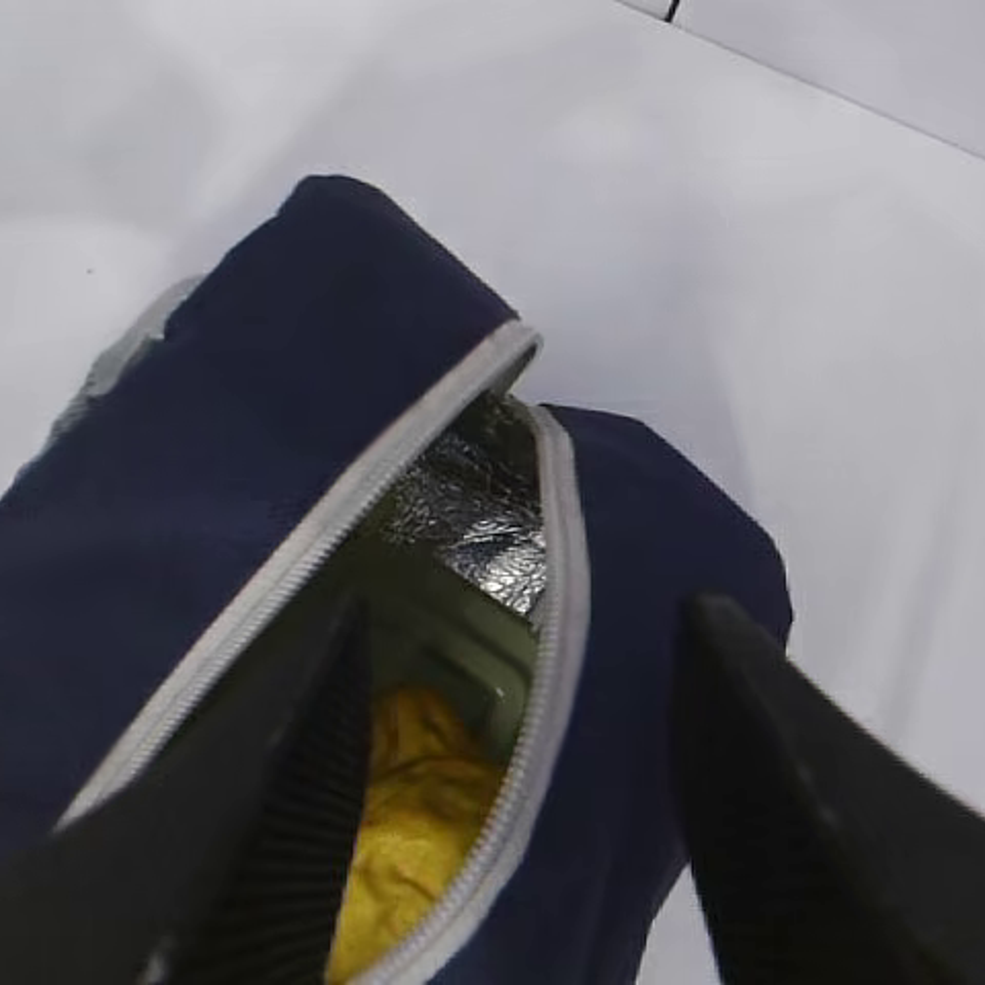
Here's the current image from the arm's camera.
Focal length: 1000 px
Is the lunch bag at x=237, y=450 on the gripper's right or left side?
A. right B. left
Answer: B
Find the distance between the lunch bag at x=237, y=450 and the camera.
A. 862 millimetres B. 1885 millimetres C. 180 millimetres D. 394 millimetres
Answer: C
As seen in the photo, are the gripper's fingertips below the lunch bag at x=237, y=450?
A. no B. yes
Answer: B
